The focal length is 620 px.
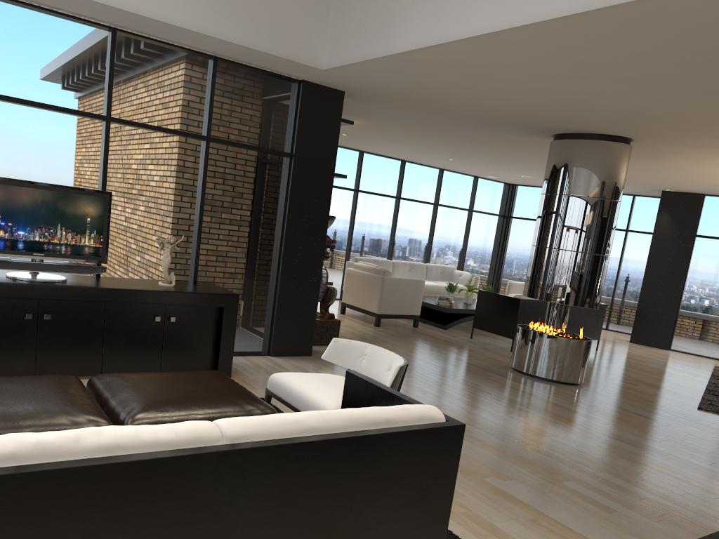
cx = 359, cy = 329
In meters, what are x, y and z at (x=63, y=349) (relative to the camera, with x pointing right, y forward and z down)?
(-2.22, 4.66, 0.16)

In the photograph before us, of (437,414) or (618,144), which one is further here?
(618,144)

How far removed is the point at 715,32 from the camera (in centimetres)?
333

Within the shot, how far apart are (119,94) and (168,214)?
105cm

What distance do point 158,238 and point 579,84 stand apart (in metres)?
3.53

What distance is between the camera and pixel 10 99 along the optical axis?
15.3ft

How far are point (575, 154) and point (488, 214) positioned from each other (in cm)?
665

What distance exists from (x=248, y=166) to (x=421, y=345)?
11.2 ft

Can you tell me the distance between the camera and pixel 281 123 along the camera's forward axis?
600cm

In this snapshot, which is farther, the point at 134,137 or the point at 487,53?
the point at 134,137

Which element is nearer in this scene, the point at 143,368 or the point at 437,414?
the point at 437,414

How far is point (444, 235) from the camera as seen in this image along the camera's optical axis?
504 inches

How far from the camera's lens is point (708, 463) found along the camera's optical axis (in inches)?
192

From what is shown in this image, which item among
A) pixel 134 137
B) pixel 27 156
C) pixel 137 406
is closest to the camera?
pixel 137 406

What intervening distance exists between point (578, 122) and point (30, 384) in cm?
540

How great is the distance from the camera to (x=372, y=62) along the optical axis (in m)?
4.95

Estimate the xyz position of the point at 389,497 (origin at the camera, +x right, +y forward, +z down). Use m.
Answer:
(0.11, 2.34, 0.64)

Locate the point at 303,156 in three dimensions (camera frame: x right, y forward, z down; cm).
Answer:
(-55, 610, -169)

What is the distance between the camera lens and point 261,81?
5.80 metres

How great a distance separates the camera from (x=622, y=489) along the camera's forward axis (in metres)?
4.08

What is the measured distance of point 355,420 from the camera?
7.36 ft

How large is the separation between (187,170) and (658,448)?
4.69m

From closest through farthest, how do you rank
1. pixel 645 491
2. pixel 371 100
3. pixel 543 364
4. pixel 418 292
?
pixel 645 491 < pixel 371 100 < pixel 543 364 < pixel 418 292
